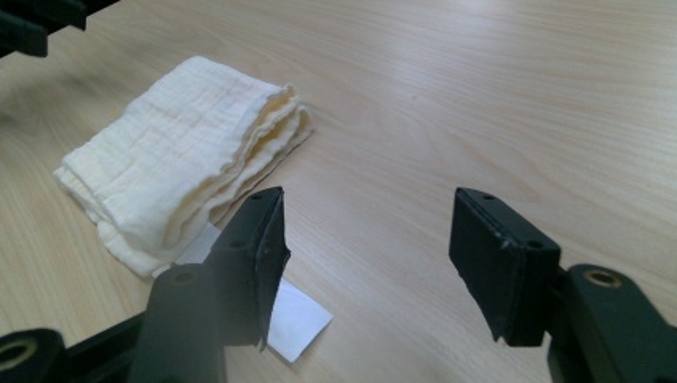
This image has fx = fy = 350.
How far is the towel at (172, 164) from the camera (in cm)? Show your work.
Actual span: about 14.7 cm
Edge pixels: (97, 226), (271, 85)
Span in pixels = sqrt((271 - 97)^2 + (226 - 85)^2) = 224 px
Depth = focal length * actual span / span in pixels = 350 * 14.7 / 224 = 23.0 cm
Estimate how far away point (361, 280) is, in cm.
17.0
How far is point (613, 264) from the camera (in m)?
0.15
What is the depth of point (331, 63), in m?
0.30
